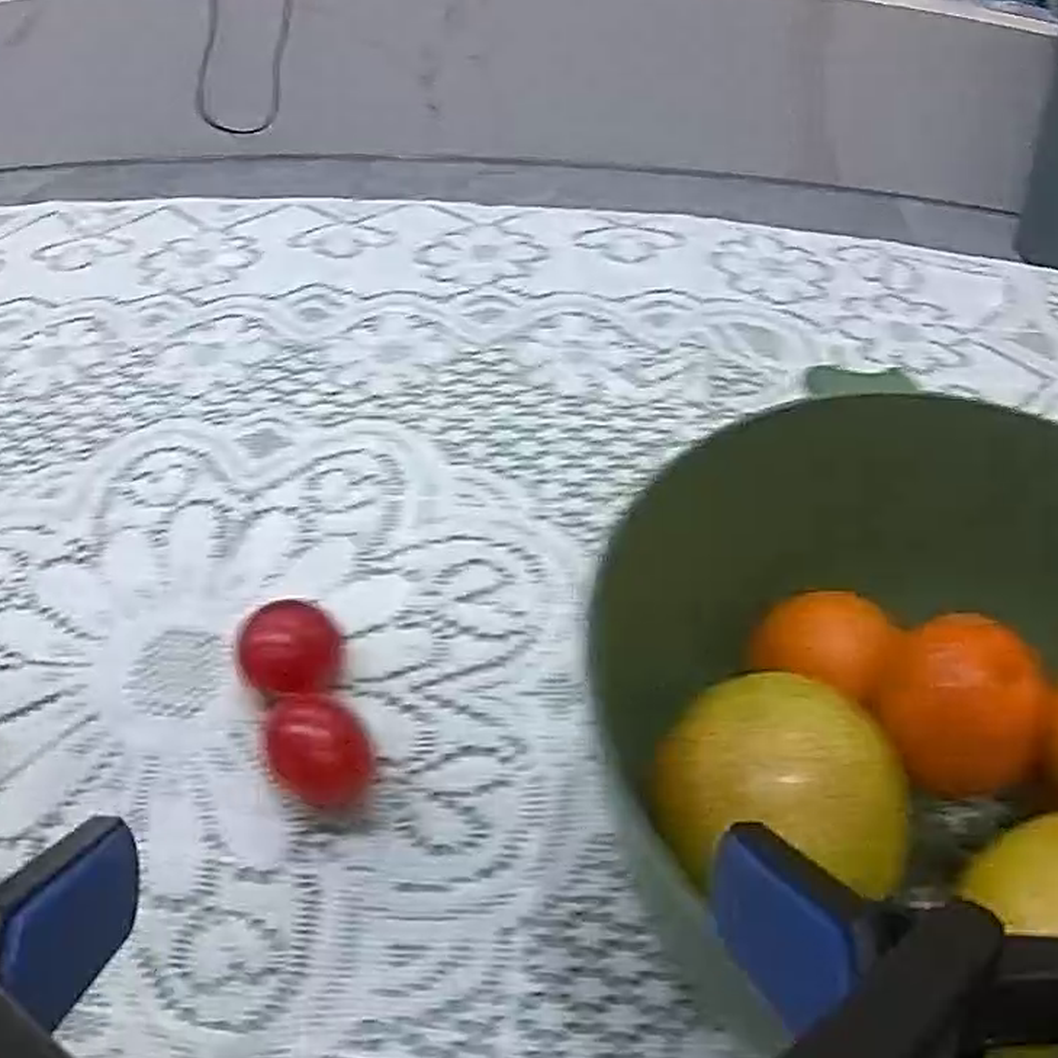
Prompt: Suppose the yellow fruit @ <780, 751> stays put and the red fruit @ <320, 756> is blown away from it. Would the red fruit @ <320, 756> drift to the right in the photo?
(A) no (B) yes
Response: A

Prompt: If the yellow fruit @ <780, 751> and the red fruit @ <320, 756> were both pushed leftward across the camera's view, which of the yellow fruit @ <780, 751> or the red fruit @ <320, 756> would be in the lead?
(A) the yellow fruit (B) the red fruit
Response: B

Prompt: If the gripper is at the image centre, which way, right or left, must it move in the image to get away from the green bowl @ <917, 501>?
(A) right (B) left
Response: B

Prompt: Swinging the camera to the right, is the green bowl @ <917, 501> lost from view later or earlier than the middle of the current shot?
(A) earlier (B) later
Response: B

